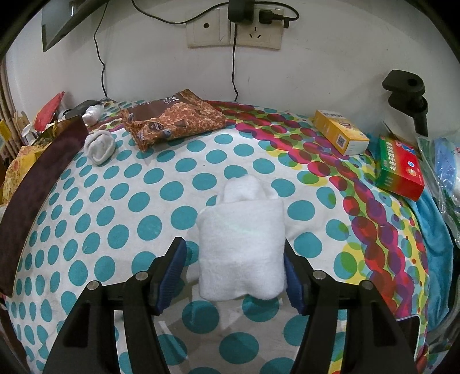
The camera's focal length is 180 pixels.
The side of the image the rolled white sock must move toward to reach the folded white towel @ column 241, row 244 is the right.
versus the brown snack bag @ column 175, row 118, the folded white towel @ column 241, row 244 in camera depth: closer
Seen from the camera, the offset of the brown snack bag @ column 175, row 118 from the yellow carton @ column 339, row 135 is 22.5 centimeters left, 1.7 centimeters up and 0.6 centimeters forward.
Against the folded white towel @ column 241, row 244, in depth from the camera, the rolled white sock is farther.
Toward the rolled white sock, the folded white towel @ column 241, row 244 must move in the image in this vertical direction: up.
